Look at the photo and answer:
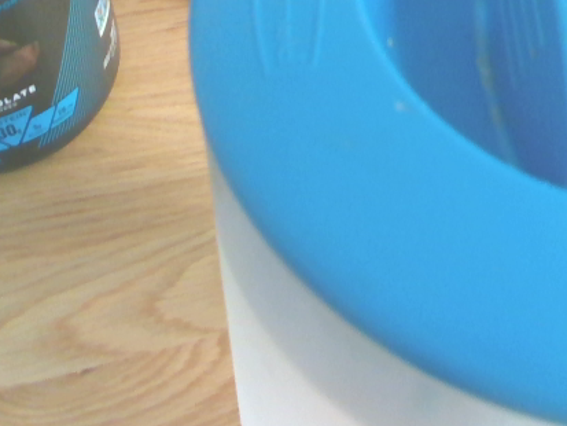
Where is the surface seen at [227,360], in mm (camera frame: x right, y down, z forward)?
(-23, 60, 344)

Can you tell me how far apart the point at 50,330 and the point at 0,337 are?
1.9cm

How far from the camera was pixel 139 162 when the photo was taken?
0.386 meters

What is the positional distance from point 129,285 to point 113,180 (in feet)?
0.172

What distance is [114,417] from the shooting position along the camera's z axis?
331 mm

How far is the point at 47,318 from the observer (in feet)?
1.147

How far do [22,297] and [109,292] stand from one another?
0.115ft

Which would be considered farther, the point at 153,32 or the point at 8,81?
the point at 153,32

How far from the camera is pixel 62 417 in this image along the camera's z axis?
33.1cm

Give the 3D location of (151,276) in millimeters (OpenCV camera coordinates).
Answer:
(-56, 27, 359)

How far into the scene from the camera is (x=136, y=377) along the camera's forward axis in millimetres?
339

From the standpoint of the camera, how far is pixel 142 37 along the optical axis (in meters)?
0.420

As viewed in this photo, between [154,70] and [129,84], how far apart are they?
14mm

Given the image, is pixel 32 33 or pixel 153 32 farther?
pixel 153 32

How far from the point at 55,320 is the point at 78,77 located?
0.336ft

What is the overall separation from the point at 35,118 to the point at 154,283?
0.279ft

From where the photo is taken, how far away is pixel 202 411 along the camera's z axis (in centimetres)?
33.3

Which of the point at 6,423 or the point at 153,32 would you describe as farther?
the point at 153,32

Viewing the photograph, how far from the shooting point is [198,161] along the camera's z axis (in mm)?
388

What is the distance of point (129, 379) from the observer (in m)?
0.338

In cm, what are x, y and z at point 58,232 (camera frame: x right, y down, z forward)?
(-9.8, 0.9, 36.8)
